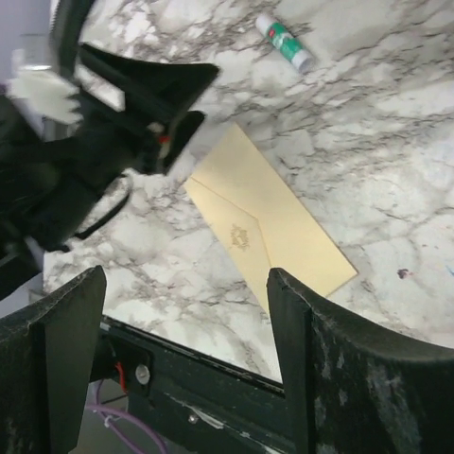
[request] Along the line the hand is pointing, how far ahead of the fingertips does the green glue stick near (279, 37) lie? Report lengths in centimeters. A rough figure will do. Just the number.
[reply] 32
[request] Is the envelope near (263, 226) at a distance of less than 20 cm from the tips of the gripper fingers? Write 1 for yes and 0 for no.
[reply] 0
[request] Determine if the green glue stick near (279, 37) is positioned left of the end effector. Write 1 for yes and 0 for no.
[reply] 0
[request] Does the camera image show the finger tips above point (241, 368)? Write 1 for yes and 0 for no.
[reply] 1
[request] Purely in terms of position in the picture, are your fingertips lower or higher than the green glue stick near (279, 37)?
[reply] lower
